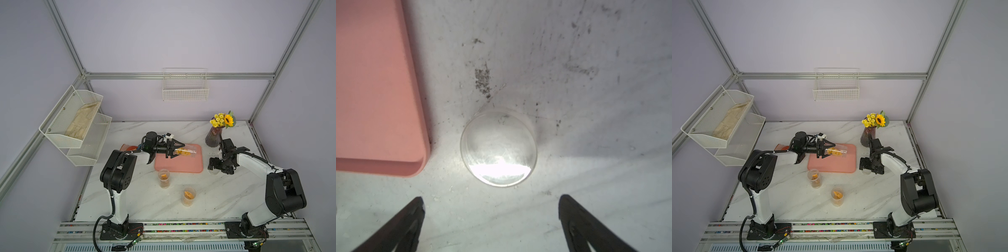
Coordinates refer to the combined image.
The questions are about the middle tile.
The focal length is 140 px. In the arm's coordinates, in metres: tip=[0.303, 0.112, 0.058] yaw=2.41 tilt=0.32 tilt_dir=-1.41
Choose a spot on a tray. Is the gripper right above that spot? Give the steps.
Tray: at (346, 76)
Going straight down, the gripper lands at: (503, 166)
Offset right in the picture ~ -0.162 m
Offset up in the picture ~ 0.079 m
Picture right, in the arm's axes = (cos(yaw), sin(yaw)) = (cos(2.41), sin(2.41)) = (-0.744, 0.668)
Picture up, in the arm's axes = (-sin(yaw), cos(yaw)) = (-0.668, -0.744)
Move = offset right * picture right + offset up * picture up = -0.162 * (-0.744, 0.668) + 0.079 * (-0.668, -0.744) = (0.068, -0.167) m
Target = tip + move = (0.303, 0.112) + (0.068, -0.167) = (0.371, -0.055) m
Length of the move = sqrt(0.068**2 + (-0.167)**2) = 0.180 m
Lined up (within 0.02 m)? 0.180 >= 0.02, so no
